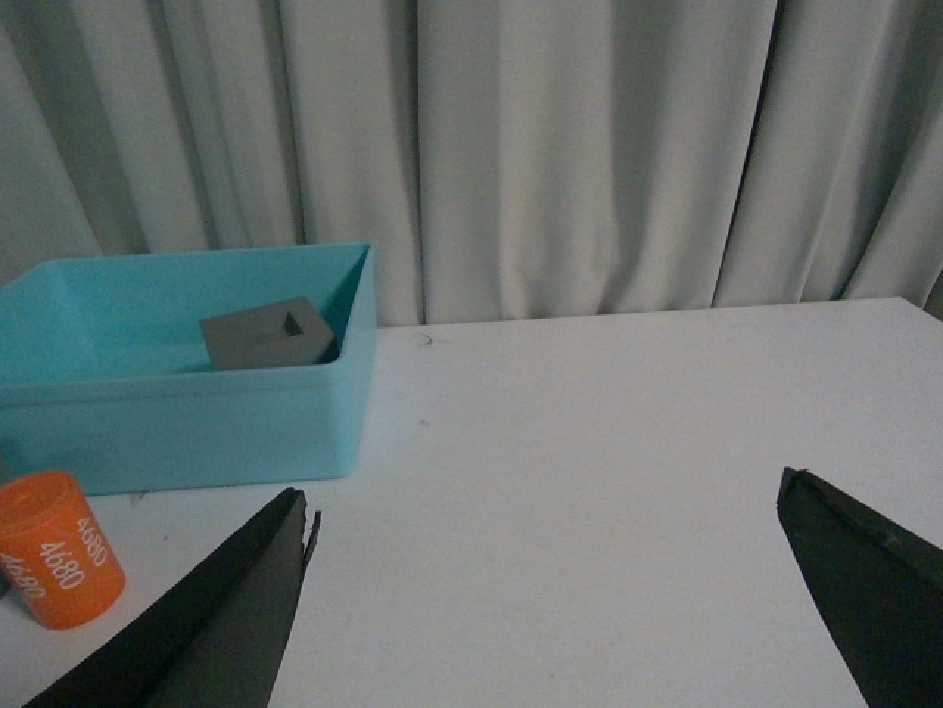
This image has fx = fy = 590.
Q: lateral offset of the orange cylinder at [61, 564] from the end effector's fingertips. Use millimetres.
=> 228 millimetres left
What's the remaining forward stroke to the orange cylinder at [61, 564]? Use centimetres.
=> 13.8 centimetres
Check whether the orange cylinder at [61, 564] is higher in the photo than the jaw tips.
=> no
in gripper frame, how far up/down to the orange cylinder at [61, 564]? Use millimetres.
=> 180 millimetres down
